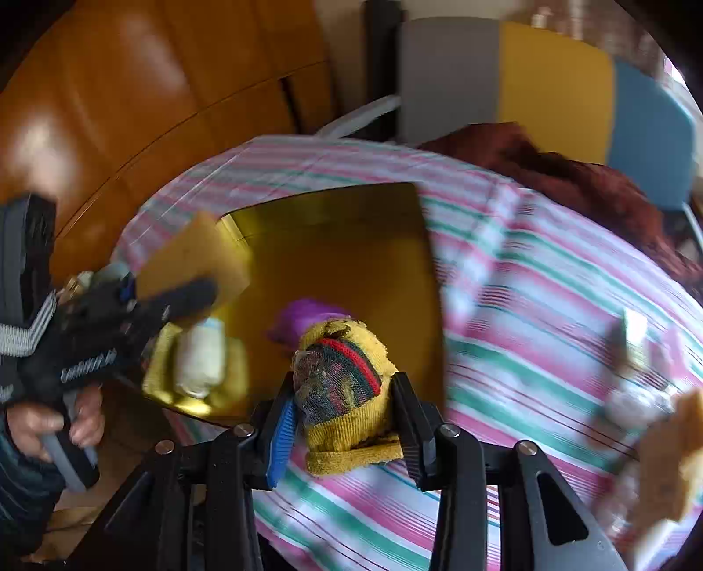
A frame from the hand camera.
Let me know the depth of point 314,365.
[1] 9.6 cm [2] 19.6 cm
1
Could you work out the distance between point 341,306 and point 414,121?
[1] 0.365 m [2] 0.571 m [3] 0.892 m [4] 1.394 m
3
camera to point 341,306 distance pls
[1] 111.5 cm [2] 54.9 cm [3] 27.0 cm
3
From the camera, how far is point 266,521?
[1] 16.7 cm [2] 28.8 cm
1
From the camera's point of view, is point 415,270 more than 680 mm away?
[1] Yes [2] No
2
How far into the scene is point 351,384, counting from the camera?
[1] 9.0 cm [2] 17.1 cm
1
